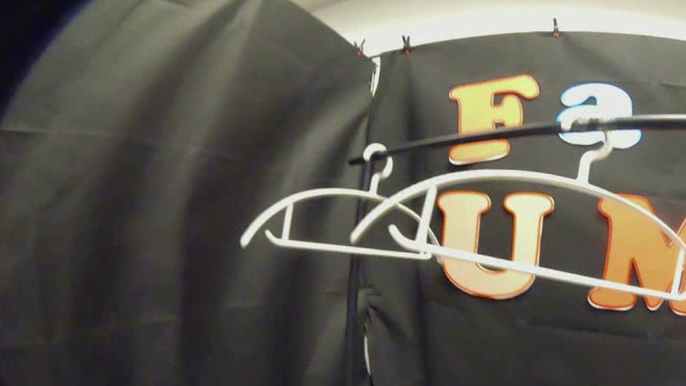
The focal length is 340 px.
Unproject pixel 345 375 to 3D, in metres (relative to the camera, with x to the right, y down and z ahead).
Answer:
(-0.016, 0.292, 0.416)

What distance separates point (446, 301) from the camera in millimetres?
365

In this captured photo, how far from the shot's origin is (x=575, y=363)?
0.24m

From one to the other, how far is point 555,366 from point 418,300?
0.646 ft

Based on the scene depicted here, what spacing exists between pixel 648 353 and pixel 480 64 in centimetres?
46.0

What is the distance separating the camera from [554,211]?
29.3 centimetres

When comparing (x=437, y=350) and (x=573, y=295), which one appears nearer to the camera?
(x=573, y=295)

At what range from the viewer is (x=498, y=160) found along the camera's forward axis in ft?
1.15

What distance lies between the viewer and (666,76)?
0.23 m

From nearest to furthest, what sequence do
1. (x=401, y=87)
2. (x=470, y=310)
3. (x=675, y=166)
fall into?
(x=675, y=166) → (x=470, y=310) → (x=401, y=87)

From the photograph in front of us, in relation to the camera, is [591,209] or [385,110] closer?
[591,209]

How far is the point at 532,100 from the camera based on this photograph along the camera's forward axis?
34.0 centimetres

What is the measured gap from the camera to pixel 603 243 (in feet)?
0.81

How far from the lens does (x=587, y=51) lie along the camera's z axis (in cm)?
30.4

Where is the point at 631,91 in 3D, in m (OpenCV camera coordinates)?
(0.302, -0.159, 0.258)

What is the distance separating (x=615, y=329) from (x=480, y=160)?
26.8 centimetres

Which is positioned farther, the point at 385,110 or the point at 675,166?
the point at 385,110

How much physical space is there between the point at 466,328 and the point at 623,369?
19.7 cm

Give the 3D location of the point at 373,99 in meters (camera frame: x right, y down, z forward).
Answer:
(0.036, -0.163, 0.497)

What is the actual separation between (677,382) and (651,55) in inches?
17.59

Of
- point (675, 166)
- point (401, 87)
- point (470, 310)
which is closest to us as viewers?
point (675, 166)

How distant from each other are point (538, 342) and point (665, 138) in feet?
1.00

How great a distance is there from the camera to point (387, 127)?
0.47 meters
